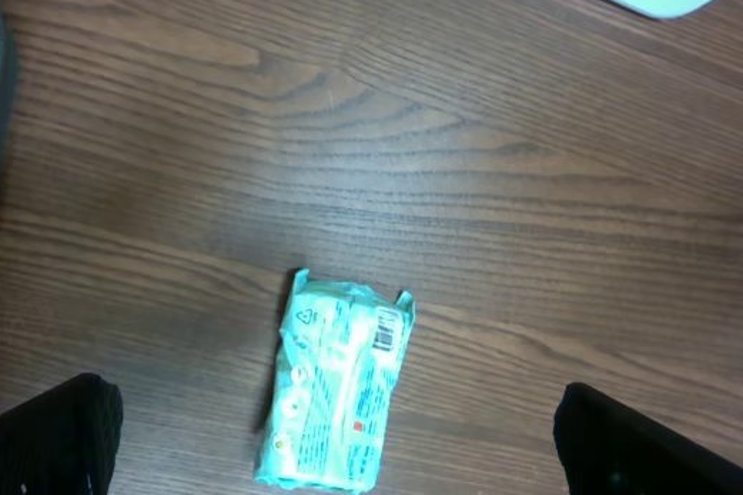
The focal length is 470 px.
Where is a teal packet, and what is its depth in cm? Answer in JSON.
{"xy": [347, 328], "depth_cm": 26.8}
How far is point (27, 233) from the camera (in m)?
0.256
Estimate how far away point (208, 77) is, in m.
0.267
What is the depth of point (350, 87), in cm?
28.2
